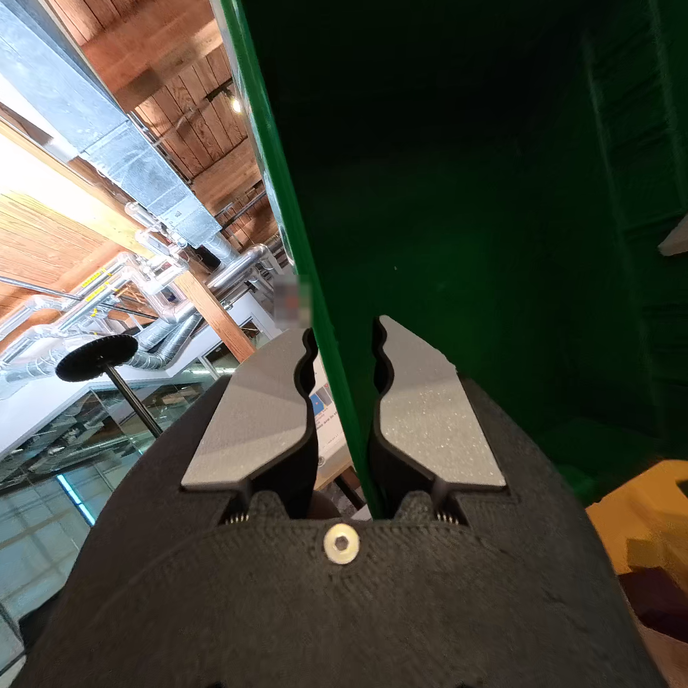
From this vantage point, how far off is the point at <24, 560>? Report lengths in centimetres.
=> Close to 400.1 cm.
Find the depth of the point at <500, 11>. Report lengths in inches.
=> Maybe 6.0 in.
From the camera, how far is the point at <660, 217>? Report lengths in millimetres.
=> It's 155 mm away.
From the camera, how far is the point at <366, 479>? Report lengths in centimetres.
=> 10.3 cm from the camera.
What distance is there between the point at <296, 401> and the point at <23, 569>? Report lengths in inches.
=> approx 258.9 in
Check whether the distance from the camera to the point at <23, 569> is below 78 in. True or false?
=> false
